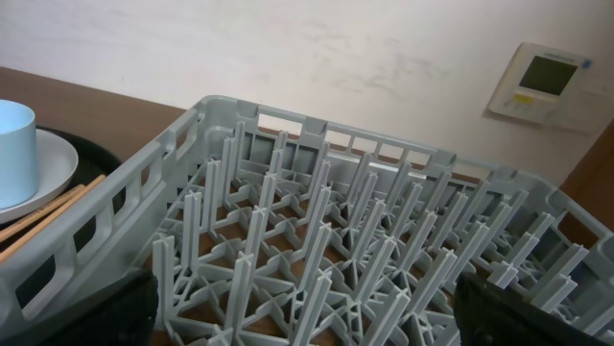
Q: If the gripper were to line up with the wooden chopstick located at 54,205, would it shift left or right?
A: Left
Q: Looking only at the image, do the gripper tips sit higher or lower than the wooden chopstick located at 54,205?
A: Lower
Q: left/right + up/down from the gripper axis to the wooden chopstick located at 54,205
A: Left by 0.254 metres; down by 0.089 metres
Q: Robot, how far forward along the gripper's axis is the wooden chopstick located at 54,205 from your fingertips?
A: About 0.196 metres
